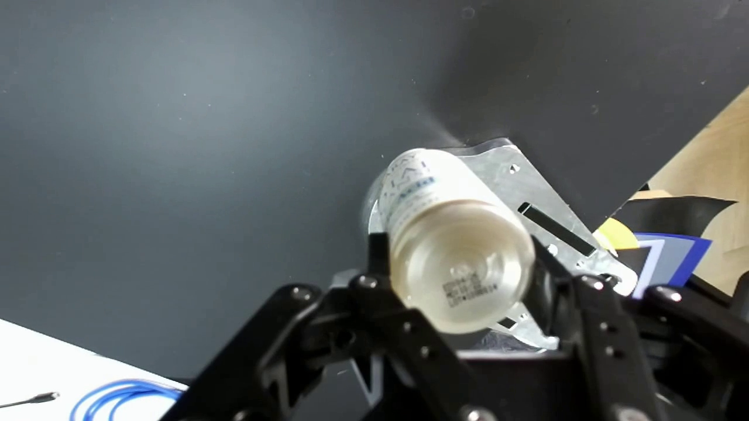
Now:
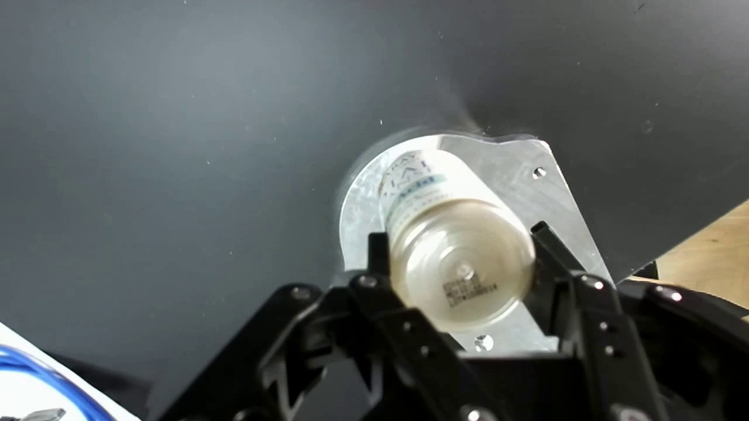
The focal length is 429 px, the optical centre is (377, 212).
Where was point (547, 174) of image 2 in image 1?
[521, 168]
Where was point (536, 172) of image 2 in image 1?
[512, 168]
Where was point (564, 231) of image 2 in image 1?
[544, 205]
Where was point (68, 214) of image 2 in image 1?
[158, 277]
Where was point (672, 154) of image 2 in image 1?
[618, 125]
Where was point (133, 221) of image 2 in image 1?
[208, 270]
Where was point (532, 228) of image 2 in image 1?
[519, 210]
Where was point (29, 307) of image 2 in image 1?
[145, 349]
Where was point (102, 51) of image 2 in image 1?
[155, 155]
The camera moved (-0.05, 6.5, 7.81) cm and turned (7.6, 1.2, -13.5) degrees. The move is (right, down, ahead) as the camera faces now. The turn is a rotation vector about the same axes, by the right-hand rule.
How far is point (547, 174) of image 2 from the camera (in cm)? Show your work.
Match in image 1: (521, 168)
Lens distortion: small
Corrected for the turn = (521, 168) rotated by (-7.6, -1.2, 13.5) degrees = (511, 258)
Disparity in y = 258 - 174 = 84 px
Pixels from centre = 258 - 212 = 46 px
Depth = (focal length · move down - pixels from centre · move ahead) / disparity = (429 · 6.5 - 46 · 7.81) / 84 = (2788.5 - 359.26) / 84 = 2429.24 / 84 = 28.9 cm
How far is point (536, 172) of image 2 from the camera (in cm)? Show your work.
Match in image 1: (512, 168)
Lens distortion: small
Corrected for the turn = (512, 168) rotated by (-7.6, -1.2, 13.5) degrees = (502, 256)
Disparity in y = 256 - 172 = 84 px
Pixels from centre = 256 - 212 = 44 px
Depth = (focal length · move down - pixels from centre · move ahead) / disparity = (429 · 6.5 - 44 · 7.81) / 84 = (2788.5 - 343.64) / 84 = 2444.86 / 84 = 29.1 cm
